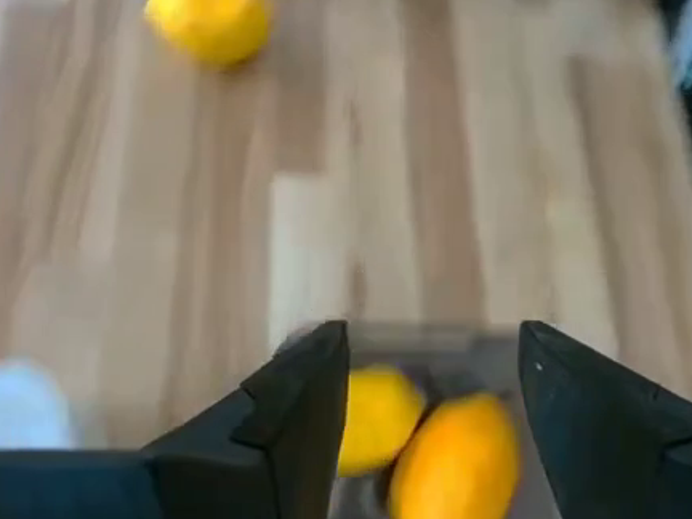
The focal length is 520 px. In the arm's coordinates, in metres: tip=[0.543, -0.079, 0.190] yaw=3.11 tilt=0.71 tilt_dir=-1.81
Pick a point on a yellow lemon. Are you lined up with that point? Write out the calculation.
Yellow lemon: at (383, 396)
Going straight down, the gripper lands at: (360, 402)
Offset right in the image: about 0.012 m
Offset up in the image: about 0.003 m
Image right, in the arm's axes = (cos(yaw), sin(yaw)) = (cos(3.11), sin(3.11)) = (-1.000, 0.032)
Image up, in the arm's axes = (-sin(yaw), cos(yaw)) = (-0.032, -1.000)
Move = offset right * image right + offset up * image up = 0.012 * (-1.000, 0.032) + 0.003 * (-0.032, -1.000) = (-0.012, -0.003) m
New position = tip + move = (0.543, -0.079) + (-0.012, -0.003) = (0.531, -0.082) m
Distance to move = sqrt((-0.012)^2 + (-0.003)^2) = 0.012 m
Lined up (within 0.02 m)? 0.012 < 0.02, so yes
